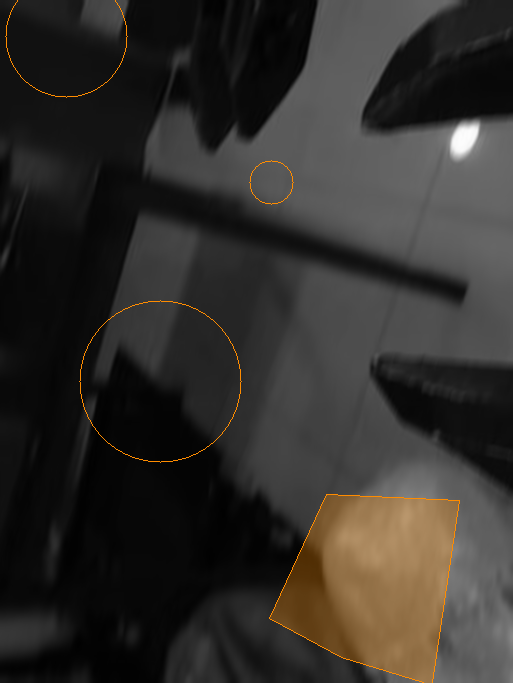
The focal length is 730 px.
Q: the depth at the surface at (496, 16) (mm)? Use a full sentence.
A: From where the picture was taken, the surface at (496, 16) is about 75 millimetres away.
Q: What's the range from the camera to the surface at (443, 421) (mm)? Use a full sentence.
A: The surface at (443, 421) lies at roughly 85 millimetres from the camera.
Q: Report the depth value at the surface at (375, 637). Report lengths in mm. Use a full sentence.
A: The distance from the camera to the surface at (375, 637) is 941 millimetres.
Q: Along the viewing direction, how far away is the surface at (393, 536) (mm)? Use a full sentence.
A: The surface at (393, 536) has a depth from the camera of 953 millimetres.
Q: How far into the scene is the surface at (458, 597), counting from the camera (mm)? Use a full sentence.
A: The picture puts the surface at (458, 597) at a depth of 882 millimetres.
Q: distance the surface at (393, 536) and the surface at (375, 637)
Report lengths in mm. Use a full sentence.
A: The 3D distance between the surface at (393, 536) and the surface at (375, 637) comes to 130 millimetres.
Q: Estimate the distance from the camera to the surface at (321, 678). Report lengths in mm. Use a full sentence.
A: The surface at (321, 678) lies at roughly 944 millimetres from the camera.
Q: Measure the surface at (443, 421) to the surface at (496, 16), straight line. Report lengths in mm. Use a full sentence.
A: The Euclidean distance from the surface at (443, 421) to the surface at (496, 16) measures 46 millimetres.
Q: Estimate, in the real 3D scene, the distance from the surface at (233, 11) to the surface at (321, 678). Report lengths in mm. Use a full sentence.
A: In the real scene, the surface at (233, 11) and the surface at (321, 678) are separated by 895 millimetres, point to point.
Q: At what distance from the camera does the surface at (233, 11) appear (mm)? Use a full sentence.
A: From where the picture was taken, the surface at (233, 11) is about 243 millimetres away.
